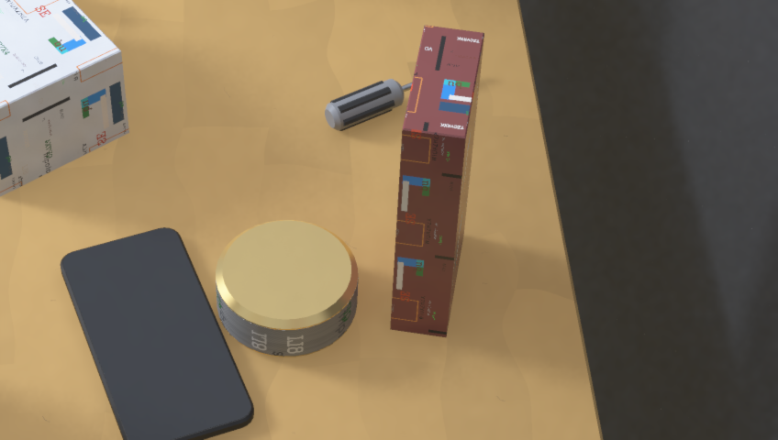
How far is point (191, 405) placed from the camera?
105.5 centimetres

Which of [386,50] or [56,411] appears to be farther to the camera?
[386,50]

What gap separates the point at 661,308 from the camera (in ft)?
4.52

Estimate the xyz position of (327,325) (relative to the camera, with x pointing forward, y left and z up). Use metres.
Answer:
(1.077, 0.036, -0.062)

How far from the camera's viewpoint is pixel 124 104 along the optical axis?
3.895 feet

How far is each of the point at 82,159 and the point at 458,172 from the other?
0.31 metres

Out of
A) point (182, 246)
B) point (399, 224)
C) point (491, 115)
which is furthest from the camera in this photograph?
point (491, 115)

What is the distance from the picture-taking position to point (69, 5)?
3.865 feet

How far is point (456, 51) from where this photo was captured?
1.02 m

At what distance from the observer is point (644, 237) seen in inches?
56.19

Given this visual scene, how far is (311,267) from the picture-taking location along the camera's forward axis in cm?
109.2

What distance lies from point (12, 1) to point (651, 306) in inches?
21.35

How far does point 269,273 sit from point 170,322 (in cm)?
6.7

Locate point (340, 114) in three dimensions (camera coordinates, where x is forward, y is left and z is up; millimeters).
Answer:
(1203, 32, 70)

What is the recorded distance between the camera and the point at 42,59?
114.5 centimetres

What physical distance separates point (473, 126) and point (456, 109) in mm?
82

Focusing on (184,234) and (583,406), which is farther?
(184,234)
